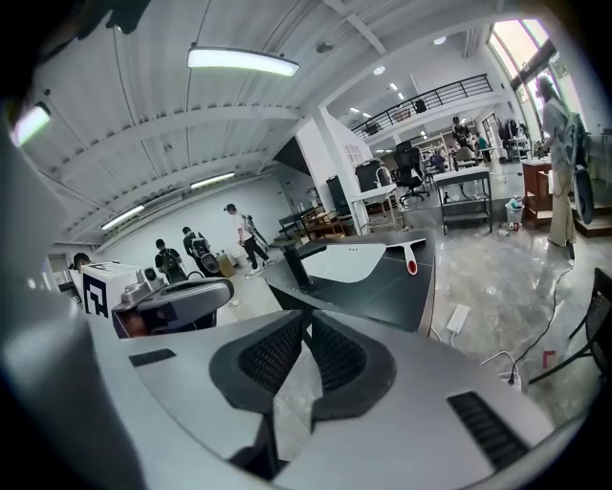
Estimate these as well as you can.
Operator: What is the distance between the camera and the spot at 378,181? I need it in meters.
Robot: 2.22 m
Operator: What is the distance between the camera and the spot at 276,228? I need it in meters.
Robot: 5.34 m
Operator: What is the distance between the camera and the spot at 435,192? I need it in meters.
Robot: 2.34 m
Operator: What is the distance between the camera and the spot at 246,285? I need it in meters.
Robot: 2.80 m
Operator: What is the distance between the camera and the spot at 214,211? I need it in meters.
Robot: 4.15 m
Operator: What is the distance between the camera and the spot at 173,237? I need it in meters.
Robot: 3.42 m
